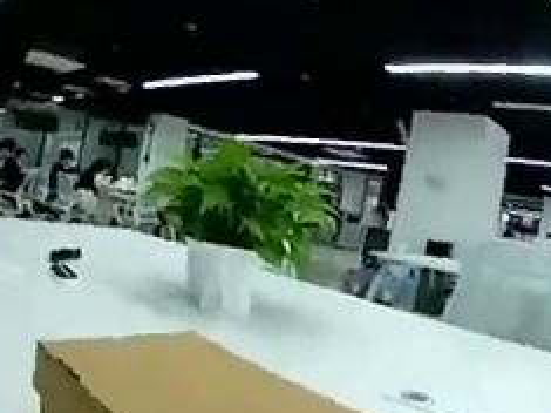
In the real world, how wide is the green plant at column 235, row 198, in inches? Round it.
The green plant at column 235, row 198: about 7 inches.
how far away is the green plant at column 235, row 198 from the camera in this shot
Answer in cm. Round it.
Roughly 89 centimetres from the viewpoint.
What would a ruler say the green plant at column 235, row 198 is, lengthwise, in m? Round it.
0.35 metres end to end.
